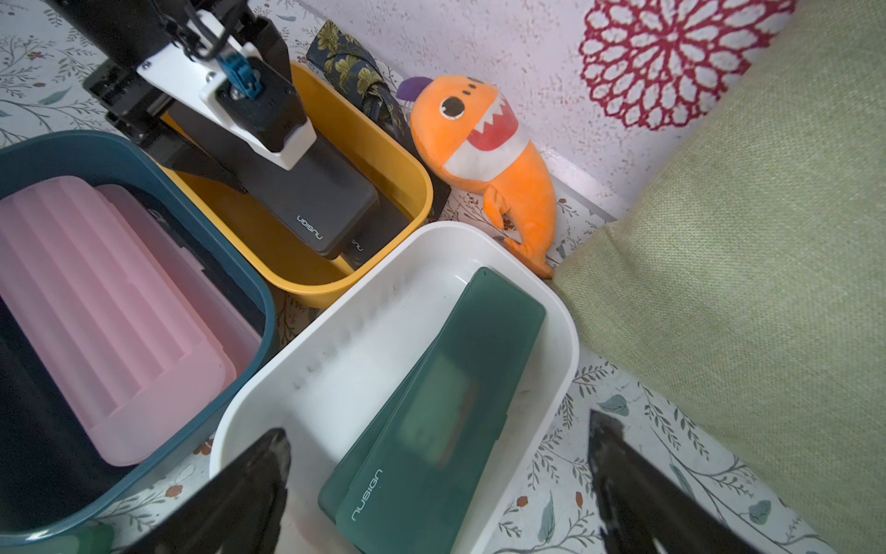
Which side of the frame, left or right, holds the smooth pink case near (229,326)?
left
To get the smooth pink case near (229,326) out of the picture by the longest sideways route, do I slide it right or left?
right
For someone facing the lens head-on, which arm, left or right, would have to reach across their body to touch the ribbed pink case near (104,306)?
left
